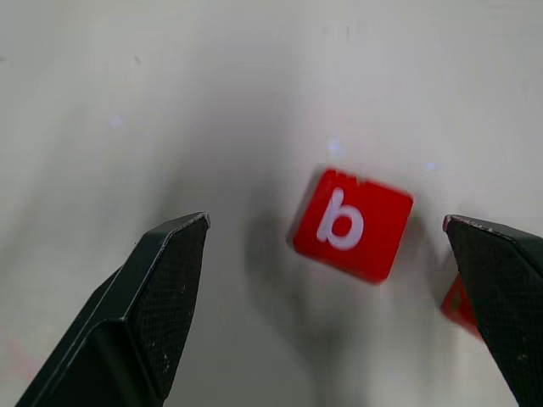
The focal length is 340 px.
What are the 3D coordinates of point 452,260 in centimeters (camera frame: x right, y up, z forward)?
(6.1, -1.9, 11.0)

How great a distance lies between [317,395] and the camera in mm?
97

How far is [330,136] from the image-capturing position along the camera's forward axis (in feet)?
0.42

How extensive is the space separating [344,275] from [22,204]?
12.0 centimetres

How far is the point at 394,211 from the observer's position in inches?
4.42

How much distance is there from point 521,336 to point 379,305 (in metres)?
0.04

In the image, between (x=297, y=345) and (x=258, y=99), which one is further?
(x=258, y=99)

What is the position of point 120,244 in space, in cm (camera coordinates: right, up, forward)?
(-5.1, -1.4, 11.6)

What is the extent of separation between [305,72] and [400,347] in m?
0.11

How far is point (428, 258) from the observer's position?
0.11 meters

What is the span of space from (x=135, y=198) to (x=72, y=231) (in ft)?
0.08

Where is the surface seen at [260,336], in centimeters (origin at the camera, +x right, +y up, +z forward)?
(-0.2, -4.1, 10.3)

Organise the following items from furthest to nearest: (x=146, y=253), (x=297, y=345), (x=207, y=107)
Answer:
1. (x=207, y=107)
2. (x=297, y=345)
3. (x=146, y=253)

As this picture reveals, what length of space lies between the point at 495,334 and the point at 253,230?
0.07m

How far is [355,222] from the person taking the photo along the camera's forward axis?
112mm

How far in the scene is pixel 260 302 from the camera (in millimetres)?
107

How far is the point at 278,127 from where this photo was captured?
0.13 meters

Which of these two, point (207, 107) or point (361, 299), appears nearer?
point (361, 299)

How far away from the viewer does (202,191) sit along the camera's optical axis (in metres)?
0.12

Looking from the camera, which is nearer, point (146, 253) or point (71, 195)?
point (146, 253)

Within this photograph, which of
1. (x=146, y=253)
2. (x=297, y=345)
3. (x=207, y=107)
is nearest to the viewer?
(x=146, y=253)

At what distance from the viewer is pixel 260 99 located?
5.48 inches
